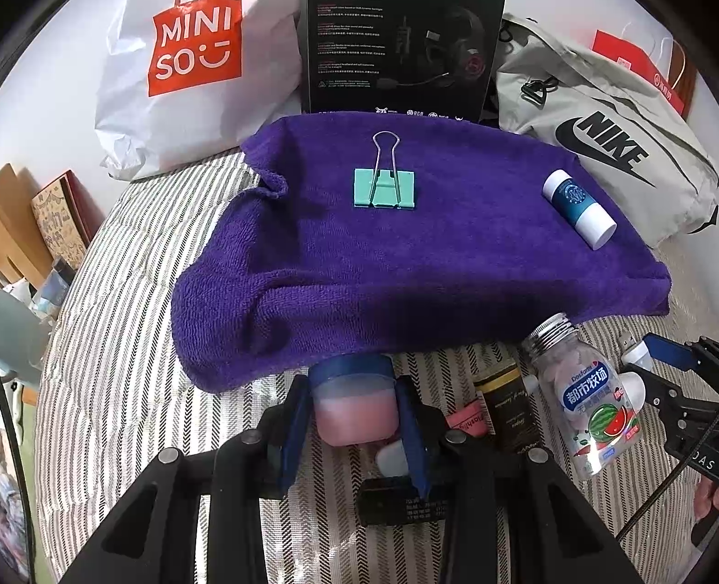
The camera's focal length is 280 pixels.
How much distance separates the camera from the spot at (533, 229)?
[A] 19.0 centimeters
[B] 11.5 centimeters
[A]
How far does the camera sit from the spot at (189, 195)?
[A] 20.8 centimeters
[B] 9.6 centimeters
[A]
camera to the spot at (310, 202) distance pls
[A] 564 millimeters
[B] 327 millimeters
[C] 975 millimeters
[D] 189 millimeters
[D]
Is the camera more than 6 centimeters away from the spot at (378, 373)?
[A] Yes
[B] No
[A]
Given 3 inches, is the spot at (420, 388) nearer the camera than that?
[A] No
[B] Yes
[A]
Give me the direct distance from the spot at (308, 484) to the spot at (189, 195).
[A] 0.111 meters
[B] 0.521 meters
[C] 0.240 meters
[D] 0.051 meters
[C]
